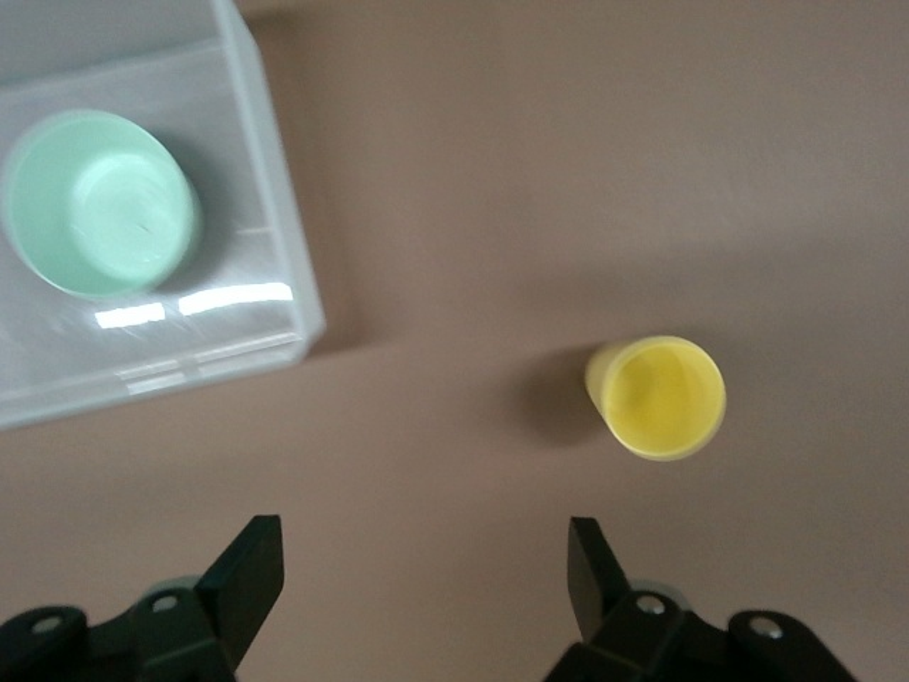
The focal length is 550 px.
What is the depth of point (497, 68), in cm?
39.8
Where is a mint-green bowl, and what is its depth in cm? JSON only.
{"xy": [102, 216], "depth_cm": 40.1}
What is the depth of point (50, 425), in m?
0.41
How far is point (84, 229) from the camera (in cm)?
40.0
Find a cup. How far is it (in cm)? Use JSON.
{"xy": [655, 387], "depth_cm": 41.0}
